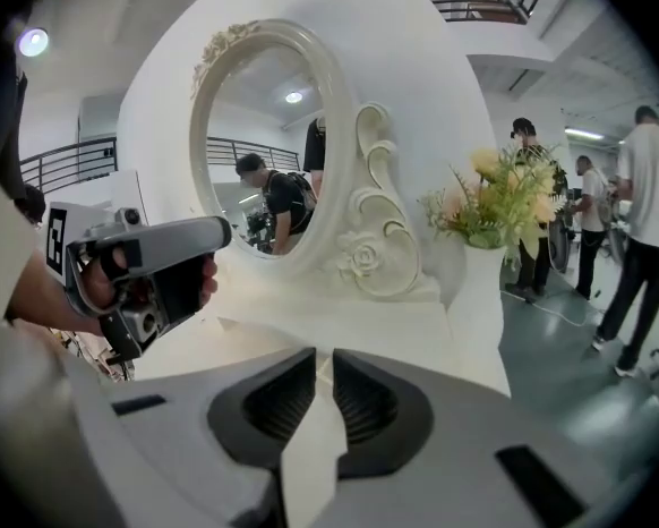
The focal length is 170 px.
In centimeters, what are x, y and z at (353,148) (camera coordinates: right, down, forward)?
(3.6, -17.0, 22.4)

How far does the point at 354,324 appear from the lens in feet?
0.909

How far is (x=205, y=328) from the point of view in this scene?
1.672 feet

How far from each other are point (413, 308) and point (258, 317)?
320 millimetres

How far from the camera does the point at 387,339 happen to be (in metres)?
0.229

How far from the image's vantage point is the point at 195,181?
427mm

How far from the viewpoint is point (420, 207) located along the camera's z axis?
239 mm

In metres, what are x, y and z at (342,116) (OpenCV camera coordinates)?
(0.019, -0.218, 0.206)

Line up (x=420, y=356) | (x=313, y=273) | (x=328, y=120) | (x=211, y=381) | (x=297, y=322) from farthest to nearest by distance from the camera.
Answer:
(x=313, y=273) > (x=297, y=322) > (x=328, y=120) > (x=420, y=356) > (x=211, y=381)

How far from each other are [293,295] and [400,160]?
1.178ft

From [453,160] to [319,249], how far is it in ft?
0.881

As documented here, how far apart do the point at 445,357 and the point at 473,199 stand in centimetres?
19.0

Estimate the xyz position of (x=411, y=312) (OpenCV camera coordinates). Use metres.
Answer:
(0.139, 0.081, 0.268)

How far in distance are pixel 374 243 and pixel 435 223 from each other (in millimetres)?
99

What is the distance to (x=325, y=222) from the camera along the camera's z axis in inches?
11.34

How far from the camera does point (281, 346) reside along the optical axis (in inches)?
15.12

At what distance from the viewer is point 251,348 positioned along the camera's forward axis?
40.0cm

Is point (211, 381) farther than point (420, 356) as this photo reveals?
No

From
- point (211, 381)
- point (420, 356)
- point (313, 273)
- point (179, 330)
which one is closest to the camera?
point (211, 381)

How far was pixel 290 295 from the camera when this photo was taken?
41.9 cm

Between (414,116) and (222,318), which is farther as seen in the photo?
(222,318)

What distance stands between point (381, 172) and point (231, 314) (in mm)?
469

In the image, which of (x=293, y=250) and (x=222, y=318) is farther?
(x=222, y=318)
